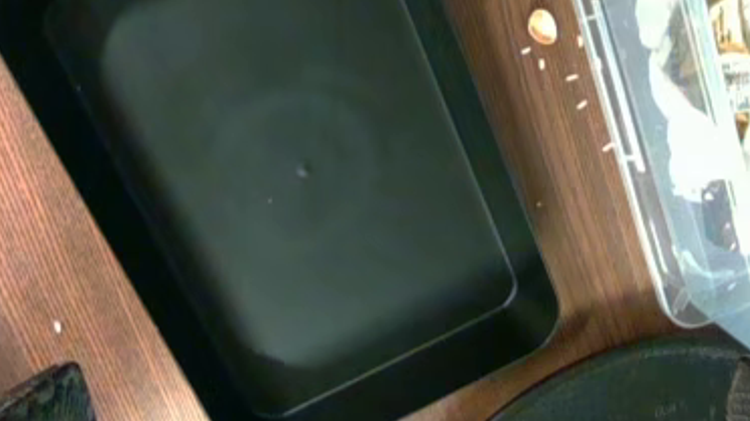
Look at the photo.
Relative to the gripper, the shallow black tray near (226, 43) is on the left.
Depth-wise, along the approach, the shallow black tray near (226, 43) lies in front of the fingers by 251 millimeters.
